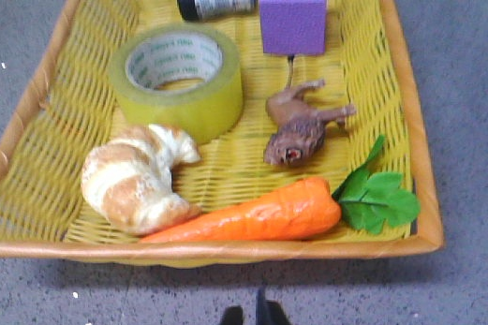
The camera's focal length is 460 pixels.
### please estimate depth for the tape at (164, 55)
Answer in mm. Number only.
420

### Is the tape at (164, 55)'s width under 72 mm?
No

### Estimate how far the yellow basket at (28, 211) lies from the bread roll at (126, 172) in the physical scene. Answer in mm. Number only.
73

